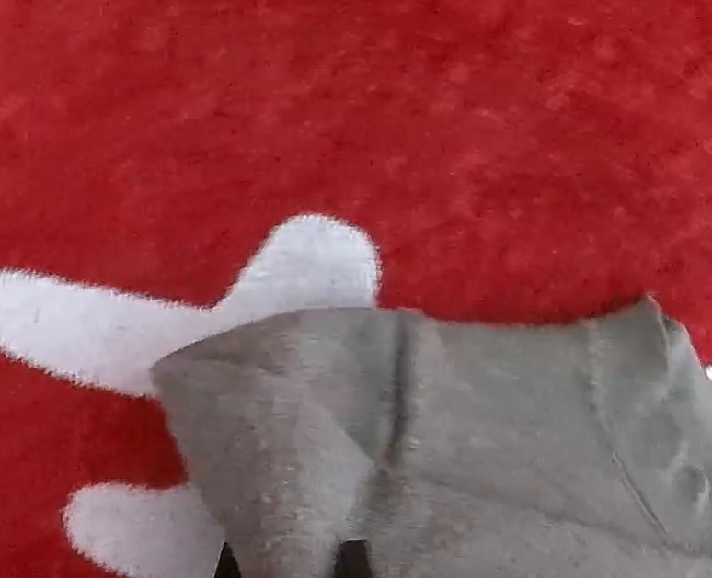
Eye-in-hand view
For this image, determine the depth of the spot at pixel (505, 307). Use a full sentence.
The depth of the spot at pixel (505, 307) is 17.7 cm.

Straight-line distance, the spot at pixel (505, 307) to the spot at pixel (522, 519)? Use a full sentence.
The spot at pixel (522, 519) lies at a distance from the spot at pixel (505, 307) of about 6.7 cm.

What's the distance to the spot at pixel (177, 108) from the camera position? Use a full sentence.
The distance between the camera and the spot at pixel (177, 108) comes out to 11.3 cm.

i need the depth for the spot at pixel (283, 7)
Use a full sentence.
Relative to the camera, the spot at pixel (283, 7) sits at a depth of 9.9 cm.

